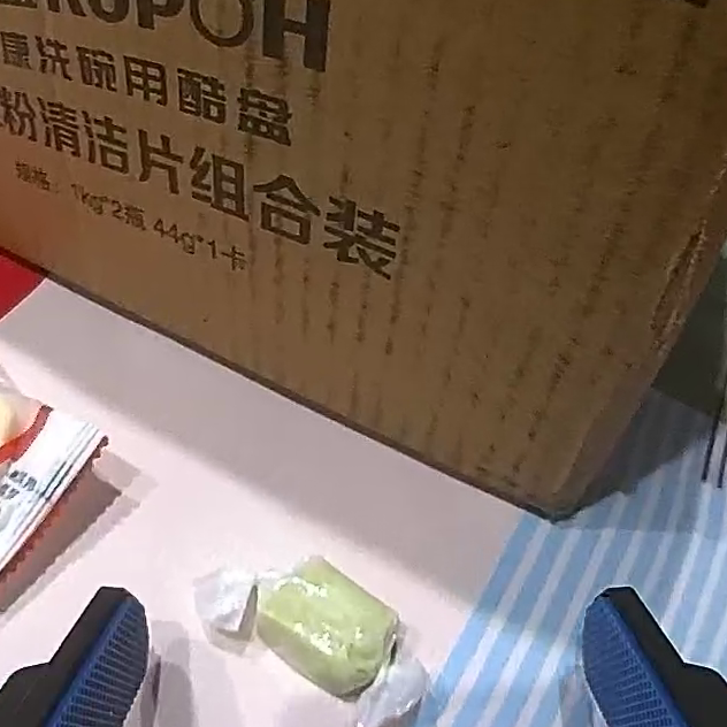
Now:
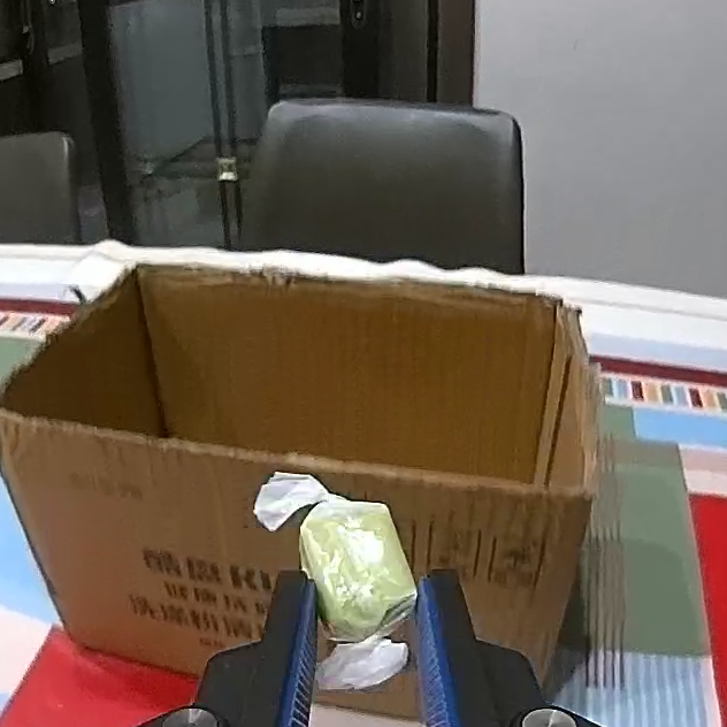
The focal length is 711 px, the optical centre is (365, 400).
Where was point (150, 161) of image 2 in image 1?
out of view
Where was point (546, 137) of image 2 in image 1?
out of view
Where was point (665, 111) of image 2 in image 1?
out of view
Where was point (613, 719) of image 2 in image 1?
out of view
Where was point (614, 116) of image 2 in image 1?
out of view
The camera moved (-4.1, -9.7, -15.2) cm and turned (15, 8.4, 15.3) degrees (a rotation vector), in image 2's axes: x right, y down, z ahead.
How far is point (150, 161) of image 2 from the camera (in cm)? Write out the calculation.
In image 1: out of view, so can't triangulate
Depth: about 165.1 cm
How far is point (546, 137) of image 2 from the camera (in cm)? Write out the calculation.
In image 1: out of view, so can't triangulate
Depth: about 126.5 cm
